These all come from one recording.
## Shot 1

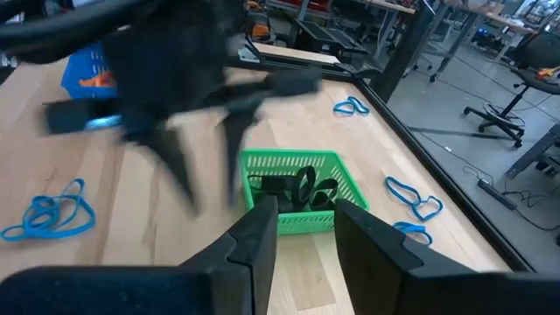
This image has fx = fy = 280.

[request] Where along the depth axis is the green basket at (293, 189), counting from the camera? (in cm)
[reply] The image puts the green basket at (293, 189) at a depth of 38.4cm.
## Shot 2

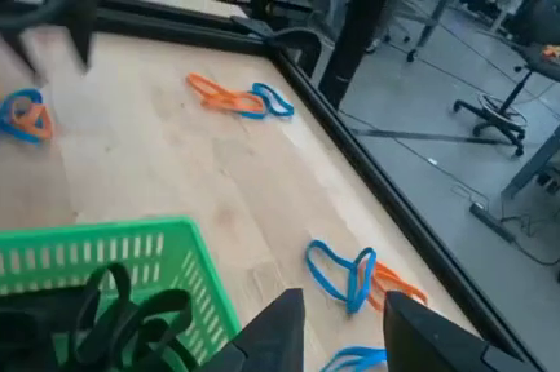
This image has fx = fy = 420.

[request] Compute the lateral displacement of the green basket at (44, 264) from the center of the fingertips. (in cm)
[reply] I need to move sideways to line up with the green basket at (44, 264), and the move is 15.6cm to the left.
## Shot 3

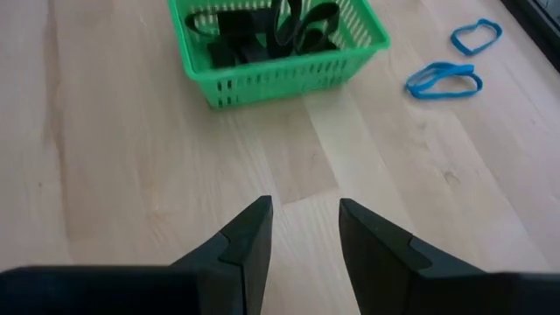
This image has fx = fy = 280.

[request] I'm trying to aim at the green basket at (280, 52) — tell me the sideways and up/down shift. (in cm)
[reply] The gripper is lined up with the green basket at (280, 52) once it moves 1.2cm to the left and 5.6cm up.
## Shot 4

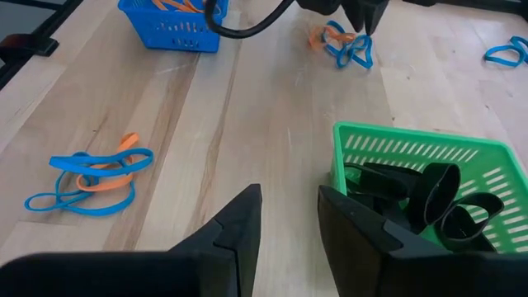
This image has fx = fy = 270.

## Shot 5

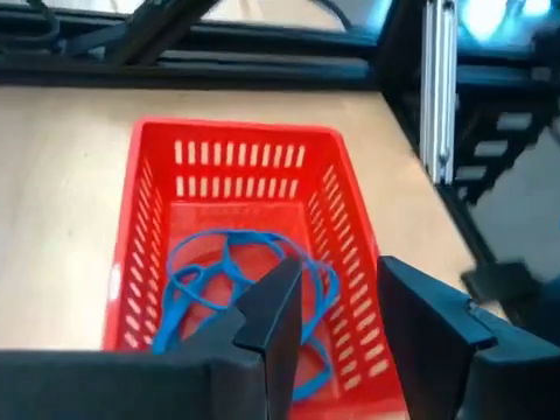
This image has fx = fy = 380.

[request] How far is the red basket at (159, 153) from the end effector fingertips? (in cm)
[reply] The separation between the fingertips and the red basket at (159, 153) measures 14.2cm.
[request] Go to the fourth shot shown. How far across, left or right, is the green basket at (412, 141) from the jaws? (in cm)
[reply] The side-to-side move that centers the gripper on the green basket at (412, 141) is 11.4cm to the right.
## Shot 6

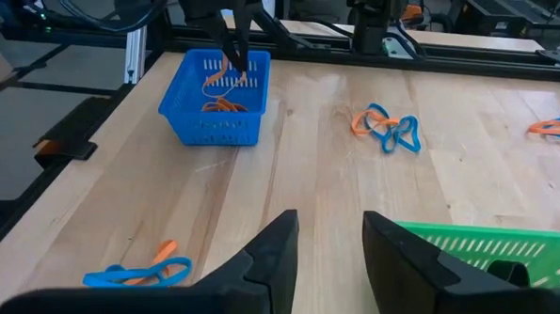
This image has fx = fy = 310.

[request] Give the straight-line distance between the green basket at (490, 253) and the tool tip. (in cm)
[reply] The separation between the fingertips and the green basket at (490, 253) measures 20.2cm.
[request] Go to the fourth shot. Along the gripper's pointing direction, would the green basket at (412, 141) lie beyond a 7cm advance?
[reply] Yes.
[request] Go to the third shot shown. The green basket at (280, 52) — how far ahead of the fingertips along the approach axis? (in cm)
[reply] Ignoring sideways offset, the green basket at (280, 52) is ahead of the fingertips along the approach axis by 15.7cm.
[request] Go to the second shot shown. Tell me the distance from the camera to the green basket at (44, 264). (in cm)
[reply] The green basket at (44, 264) sits 23.0cm from the camera.
